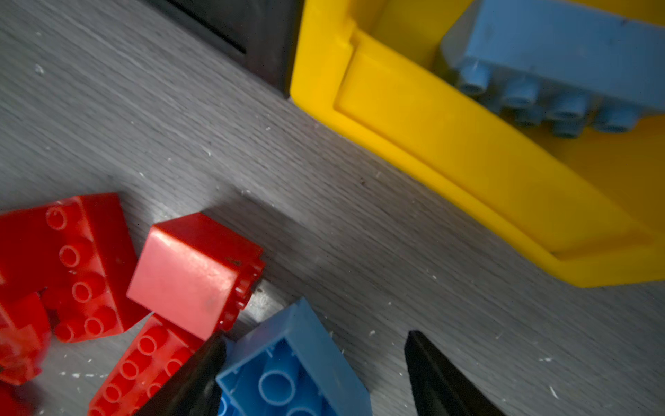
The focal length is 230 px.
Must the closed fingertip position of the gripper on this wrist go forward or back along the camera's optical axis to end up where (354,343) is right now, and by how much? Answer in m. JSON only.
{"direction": "forward", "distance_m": 0.026}

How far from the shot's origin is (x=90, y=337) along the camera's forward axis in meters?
0.114

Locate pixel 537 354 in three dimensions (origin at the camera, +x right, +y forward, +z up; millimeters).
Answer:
(105, 113, -66)

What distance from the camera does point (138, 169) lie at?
4.70 inches

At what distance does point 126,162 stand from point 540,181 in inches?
6.69

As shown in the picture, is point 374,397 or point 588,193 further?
point 374,397

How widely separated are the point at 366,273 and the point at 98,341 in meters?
0.160

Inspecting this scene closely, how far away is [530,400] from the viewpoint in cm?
11.6

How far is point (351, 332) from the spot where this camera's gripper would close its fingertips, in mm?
31

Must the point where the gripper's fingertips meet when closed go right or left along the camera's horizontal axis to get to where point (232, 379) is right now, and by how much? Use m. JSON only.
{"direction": "left", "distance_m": 0.032}

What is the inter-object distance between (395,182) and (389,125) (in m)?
0.045

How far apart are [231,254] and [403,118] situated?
8.1 centimetres

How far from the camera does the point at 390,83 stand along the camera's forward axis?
0.061 meters

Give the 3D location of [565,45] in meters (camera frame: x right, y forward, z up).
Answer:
(0.070, 0.067, 0.044)

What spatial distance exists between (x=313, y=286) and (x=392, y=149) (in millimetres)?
76

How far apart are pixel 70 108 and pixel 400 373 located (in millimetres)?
211

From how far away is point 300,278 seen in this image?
11.9cm

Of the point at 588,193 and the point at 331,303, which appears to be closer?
the point at 588,193

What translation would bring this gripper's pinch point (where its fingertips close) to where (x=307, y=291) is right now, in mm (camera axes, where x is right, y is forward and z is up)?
(-8, 25, 12)

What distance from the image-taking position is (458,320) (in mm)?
115

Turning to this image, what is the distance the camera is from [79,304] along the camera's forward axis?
4.42 inches

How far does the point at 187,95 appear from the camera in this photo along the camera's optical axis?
112mm

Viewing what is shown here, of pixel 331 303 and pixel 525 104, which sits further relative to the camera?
pixel 331 303

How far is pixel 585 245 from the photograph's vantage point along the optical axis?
0.227 ft

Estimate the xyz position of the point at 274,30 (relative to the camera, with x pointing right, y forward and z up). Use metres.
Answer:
(-0.013, 0.062, 0.044)
